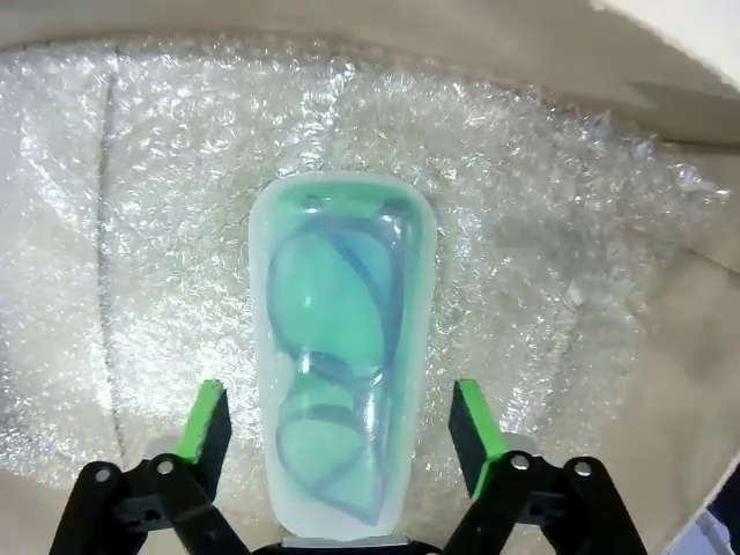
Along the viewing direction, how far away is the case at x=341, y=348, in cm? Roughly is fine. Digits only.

15

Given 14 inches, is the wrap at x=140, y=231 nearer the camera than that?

Yes.

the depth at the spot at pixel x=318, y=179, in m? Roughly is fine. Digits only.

0.14

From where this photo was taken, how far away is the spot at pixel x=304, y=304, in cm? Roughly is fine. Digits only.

14

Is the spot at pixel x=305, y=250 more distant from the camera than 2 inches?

Yes.

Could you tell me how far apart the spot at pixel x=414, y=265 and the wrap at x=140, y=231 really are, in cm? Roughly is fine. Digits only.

11

